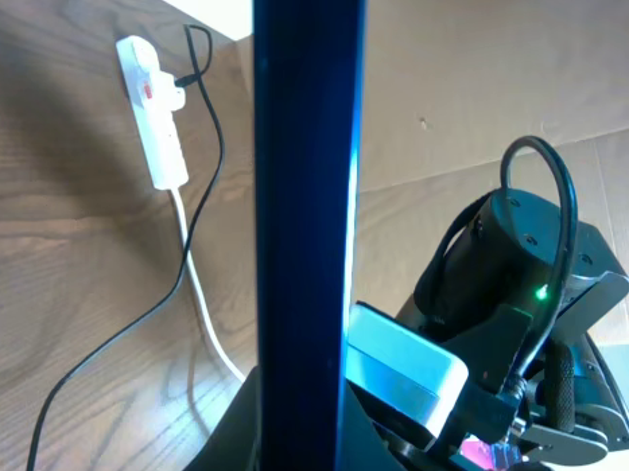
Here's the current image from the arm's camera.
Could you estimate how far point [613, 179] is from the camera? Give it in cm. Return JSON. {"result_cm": 83.1}
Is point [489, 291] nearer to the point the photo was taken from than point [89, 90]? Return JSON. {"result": true}
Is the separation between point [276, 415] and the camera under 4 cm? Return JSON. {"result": false}
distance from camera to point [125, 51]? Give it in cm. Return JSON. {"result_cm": 56.7}
